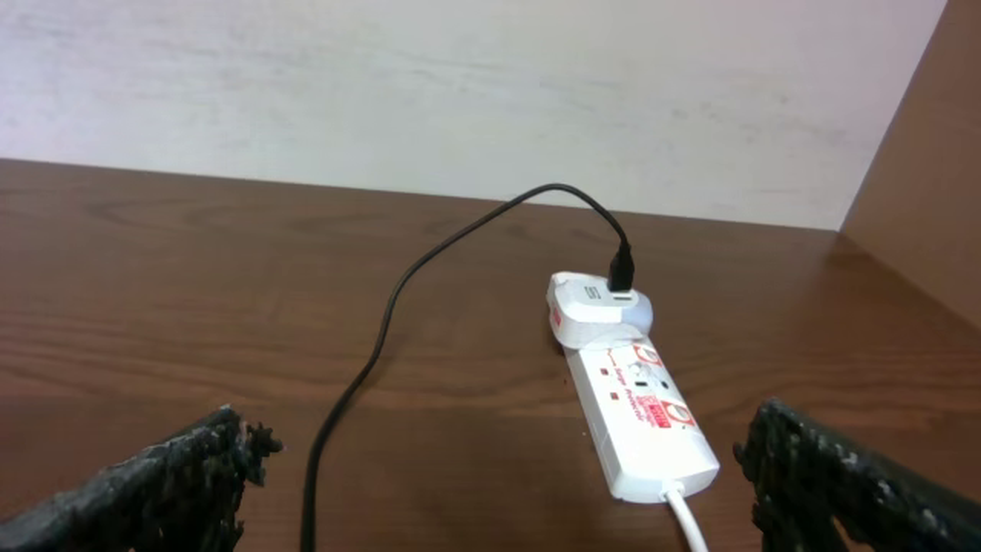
Relative to the gripper, is the socket strip at column 644, row 407 on the left?
Answer:
No
How much further along its pointing direction must the tool tip go to reach the level of the socket strip at column 644, row 407? Use a full sentence.
Answer:
The forward offset of the socket strip at column 644, row 407 from the gripper's fingertips along the gripper's axis is 17.6 centimetres.
